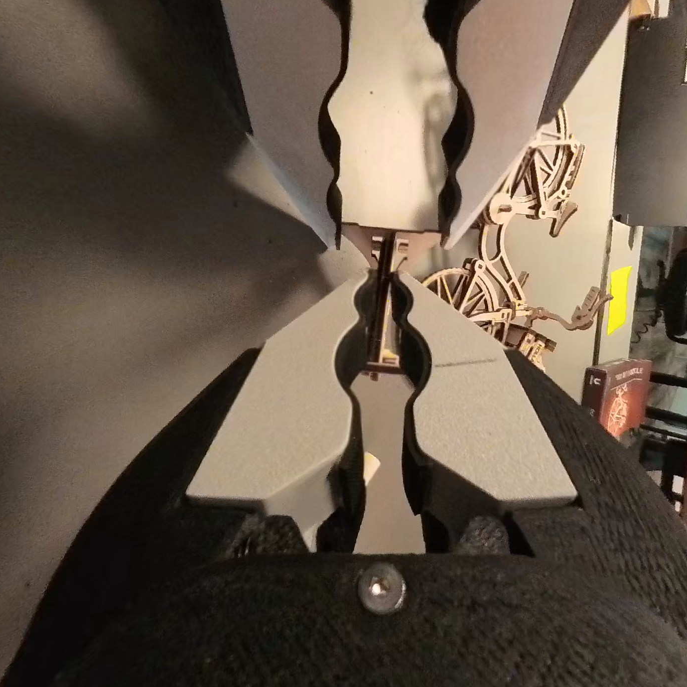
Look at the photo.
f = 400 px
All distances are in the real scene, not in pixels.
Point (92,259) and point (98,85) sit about 4.6 centimeters from each other.
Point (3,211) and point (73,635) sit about 9.6 centimeters from each other.
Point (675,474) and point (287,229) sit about 250.6 centimeters from each other.
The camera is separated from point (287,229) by 15.3 centimeters.
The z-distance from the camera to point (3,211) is 10.4 centimeters.
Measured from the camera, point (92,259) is 11.7 centimeters away.
